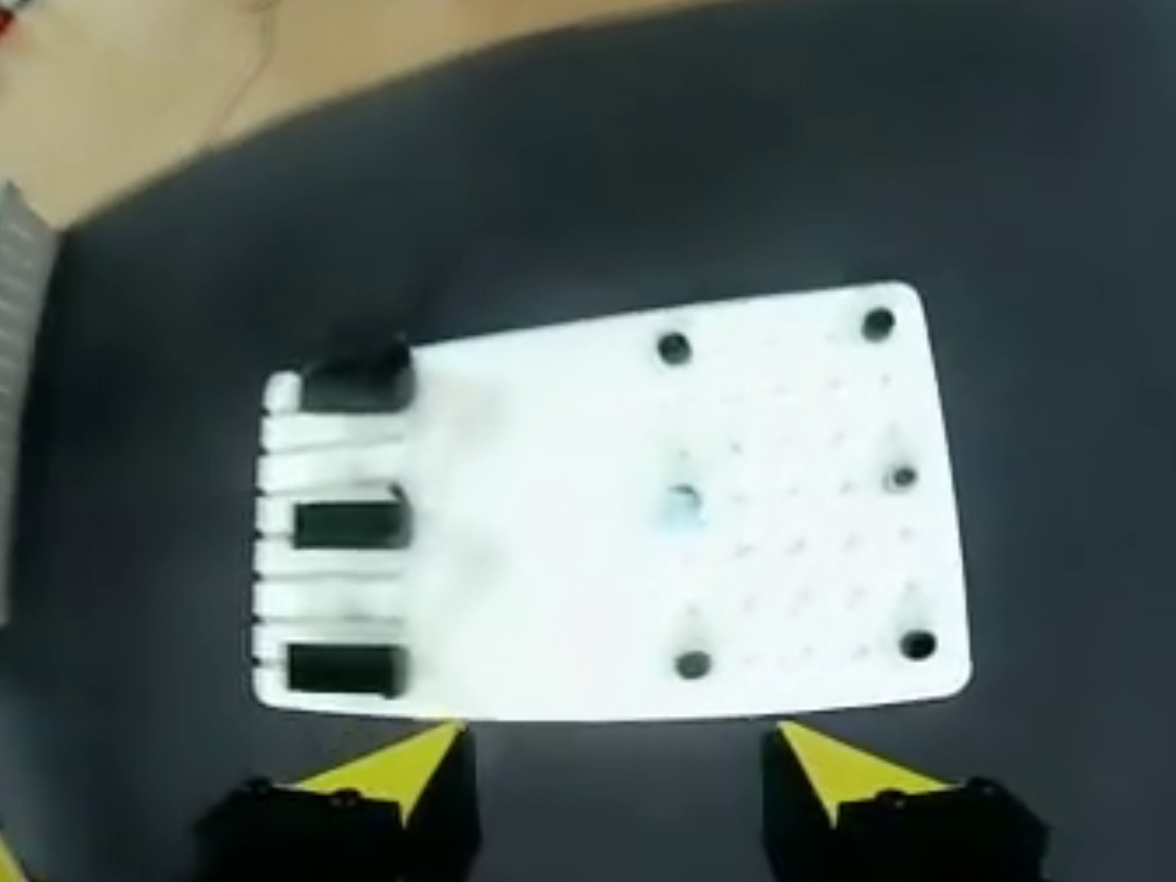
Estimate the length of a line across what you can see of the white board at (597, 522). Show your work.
Actual size ≈ 15.8 cm
Endpoints: (574, 323), (620, 720)
Apparent size = √((620 − 574)² + (720 − 323)²) = 400 px
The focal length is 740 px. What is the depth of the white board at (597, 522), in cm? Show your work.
Depth = focal length × actual size ÷ apparent size = 740 × 15.8 ÷ 400 = 29.2 cm
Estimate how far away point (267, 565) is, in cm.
30.7
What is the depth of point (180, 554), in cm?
32.9
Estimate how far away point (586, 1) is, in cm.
132.9
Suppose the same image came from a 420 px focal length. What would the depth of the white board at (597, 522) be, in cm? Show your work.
Depth = focal length × actual size ÷ apparent size = 420 × 15.8 ÷ 400 = 16.6 cm
